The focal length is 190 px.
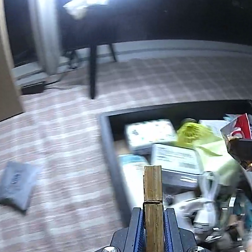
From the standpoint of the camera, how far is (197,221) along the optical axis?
21.4 centimetres

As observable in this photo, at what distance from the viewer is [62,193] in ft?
0.96

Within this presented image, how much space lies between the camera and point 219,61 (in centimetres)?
60.6

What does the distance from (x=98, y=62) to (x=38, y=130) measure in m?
0.26

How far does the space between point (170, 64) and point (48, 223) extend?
0.51m

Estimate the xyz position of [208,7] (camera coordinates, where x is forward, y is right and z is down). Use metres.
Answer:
(0.553, 0.262, -0.437)

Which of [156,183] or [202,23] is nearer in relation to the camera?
[156,183]

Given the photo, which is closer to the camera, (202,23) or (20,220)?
(20,220)

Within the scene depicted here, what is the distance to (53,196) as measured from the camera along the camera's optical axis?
290 mm

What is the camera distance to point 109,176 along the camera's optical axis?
1.035 ft

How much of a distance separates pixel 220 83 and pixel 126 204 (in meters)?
0.45

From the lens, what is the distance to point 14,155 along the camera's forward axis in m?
0.34

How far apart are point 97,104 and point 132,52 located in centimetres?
25.0

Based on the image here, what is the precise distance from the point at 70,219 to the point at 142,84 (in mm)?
344

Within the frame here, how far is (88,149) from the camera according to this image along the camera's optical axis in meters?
0.35

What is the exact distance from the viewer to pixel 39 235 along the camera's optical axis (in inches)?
9.71

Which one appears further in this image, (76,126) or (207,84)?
(207,84)

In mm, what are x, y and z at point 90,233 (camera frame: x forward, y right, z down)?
(255, -58, 156)

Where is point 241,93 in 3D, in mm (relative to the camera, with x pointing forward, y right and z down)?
(498, 332, -111)

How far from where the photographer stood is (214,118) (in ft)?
1.33

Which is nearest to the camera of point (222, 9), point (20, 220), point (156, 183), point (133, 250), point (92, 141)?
point (133, 250)

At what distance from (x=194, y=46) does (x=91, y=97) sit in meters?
0.45

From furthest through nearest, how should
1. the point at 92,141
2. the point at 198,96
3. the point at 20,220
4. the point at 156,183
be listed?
the point at 198,96
the point at 92,141
the point at 20,220
the point at 156,183
